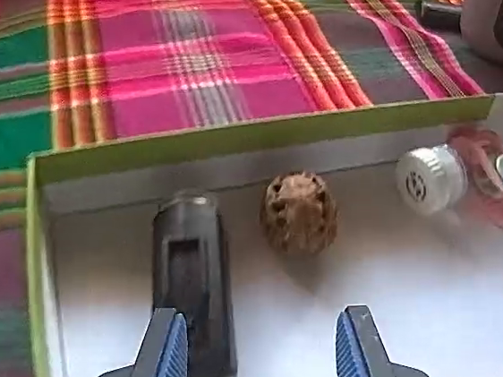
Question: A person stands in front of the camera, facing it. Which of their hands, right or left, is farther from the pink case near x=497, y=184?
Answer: right

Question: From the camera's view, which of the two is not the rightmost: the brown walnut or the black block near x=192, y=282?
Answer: the black block

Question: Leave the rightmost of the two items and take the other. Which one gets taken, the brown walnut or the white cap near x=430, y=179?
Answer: the brown walnut

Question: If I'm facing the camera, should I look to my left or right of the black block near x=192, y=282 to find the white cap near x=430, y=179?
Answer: left

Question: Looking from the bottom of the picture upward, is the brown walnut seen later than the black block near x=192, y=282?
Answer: yes

